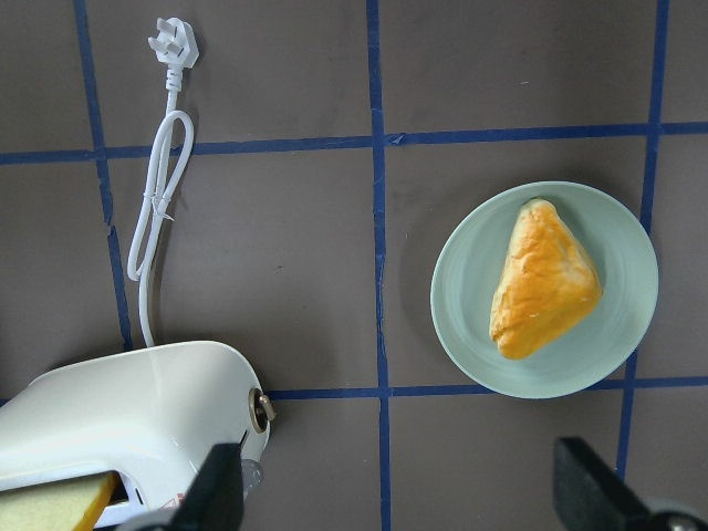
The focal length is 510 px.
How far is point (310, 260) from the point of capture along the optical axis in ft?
1.54

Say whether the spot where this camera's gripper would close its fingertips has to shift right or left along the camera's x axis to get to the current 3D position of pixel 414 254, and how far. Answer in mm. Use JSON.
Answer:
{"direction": "right", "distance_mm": 38}

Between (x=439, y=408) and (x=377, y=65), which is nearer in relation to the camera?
(x=377, y=65)

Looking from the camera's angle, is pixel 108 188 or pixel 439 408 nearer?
pixel 108 188

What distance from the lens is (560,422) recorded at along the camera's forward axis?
502mm

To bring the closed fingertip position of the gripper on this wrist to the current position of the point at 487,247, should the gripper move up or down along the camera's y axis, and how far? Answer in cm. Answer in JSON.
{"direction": "up", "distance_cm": 7.3}

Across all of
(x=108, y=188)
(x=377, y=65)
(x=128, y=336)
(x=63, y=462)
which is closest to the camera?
(x=63, y=462)

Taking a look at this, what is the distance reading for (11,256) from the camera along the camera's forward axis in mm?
475

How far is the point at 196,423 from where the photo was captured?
14.56 inches

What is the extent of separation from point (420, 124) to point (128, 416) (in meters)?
0.32

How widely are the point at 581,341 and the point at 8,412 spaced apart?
493 mm

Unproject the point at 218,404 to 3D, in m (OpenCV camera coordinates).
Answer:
(-0.112, 0.112, 0.403)

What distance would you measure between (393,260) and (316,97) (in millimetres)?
157

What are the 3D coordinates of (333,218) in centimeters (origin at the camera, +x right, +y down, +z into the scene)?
(-2.4, -3.9, 46.0)

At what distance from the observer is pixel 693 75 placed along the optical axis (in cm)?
42.5

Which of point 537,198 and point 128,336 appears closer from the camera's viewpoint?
point 537,198

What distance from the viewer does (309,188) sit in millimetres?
454

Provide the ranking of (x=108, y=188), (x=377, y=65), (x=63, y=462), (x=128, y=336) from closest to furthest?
1. (x=63, y=462)
2. (x=377, y=65)
3. (x=108, y=188)
4. (x=128, y=336)

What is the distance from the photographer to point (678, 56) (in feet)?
1.39

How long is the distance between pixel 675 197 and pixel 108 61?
1.654 feet

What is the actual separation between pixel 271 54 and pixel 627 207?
0.34m

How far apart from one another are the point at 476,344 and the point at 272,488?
0.26 m

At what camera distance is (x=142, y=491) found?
1.129 feet

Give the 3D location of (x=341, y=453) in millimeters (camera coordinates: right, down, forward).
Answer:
(-19, 192, 515)

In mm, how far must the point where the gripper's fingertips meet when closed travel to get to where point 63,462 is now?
284

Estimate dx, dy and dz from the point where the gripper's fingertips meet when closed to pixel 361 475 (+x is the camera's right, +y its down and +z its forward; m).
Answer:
(-0.010, 0.157, 0.361)

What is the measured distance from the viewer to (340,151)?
1.463 ft
